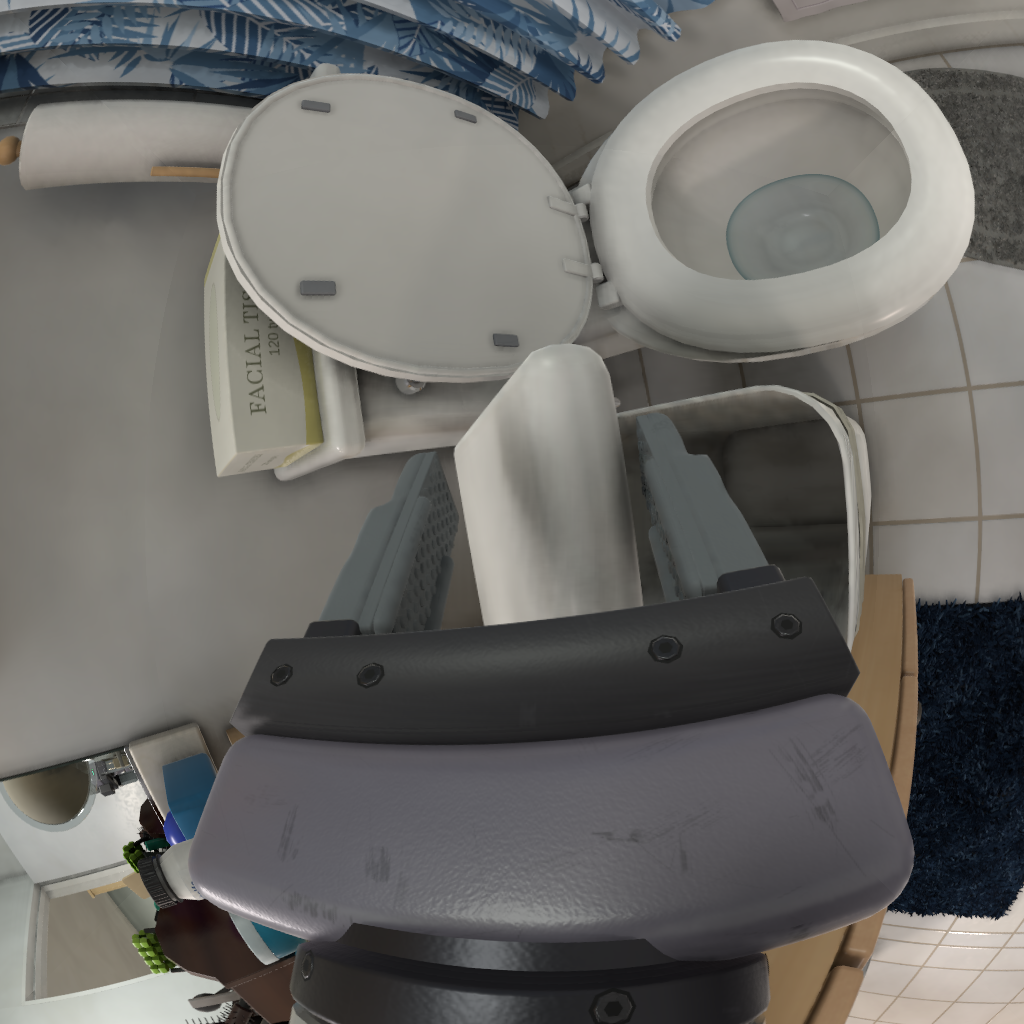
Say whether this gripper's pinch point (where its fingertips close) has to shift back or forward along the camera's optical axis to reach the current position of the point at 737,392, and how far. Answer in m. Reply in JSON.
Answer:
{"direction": "forward", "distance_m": 0.103}

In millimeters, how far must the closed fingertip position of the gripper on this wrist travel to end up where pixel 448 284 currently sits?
290

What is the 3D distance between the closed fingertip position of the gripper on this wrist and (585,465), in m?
0.031

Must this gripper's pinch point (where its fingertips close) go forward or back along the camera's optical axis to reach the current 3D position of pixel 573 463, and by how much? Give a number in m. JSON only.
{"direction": "back", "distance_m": 0.029}

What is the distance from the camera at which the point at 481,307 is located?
1.279 feet

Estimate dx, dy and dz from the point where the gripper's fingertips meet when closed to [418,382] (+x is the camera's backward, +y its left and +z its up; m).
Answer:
(-0.233, 0.090, 0.097)

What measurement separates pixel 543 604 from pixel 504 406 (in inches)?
2.63

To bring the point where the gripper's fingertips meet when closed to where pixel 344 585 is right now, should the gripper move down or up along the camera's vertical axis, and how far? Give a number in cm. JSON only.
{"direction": "down", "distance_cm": 3.1}

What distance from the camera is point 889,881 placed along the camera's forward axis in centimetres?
2.5

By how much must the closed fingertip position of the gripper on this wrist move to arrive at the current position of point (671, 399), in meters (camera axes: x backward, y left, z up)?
(-0.704, -0.300, 0.205)

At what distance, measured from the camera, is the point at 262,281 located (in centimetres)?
27.0

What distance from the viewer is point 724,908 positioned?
3.0 cm

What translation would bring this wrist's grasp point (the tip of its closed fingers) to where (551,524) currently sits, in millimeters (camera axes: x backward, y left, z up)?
(24, -1, -17)

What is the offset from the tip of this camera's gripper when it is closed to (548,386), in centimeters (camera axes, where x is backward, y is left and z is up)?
(3.0, 0.0, 2.0)

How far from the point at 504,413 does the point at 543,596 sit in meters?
0.062

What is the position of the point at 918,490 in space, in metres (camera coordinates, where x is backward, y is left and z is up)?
(-0.550, -0.651, 0.034)

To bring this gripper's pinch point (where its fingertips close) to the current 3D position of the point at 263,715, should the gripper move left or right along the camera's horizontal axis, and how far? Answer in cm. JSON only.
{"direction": "left", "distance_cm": 4.9}

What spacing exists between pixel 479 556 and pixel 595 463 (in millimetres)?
228

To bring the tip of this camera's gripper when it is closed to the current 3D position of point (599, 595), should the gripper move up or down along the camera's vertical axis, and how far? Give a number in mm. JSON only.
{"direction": "down", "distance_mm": 37}

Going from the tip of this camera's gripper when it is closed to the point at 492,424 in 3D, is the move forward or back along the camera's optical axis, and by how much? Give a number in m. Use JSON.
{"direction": "forward", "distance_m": 0.032}
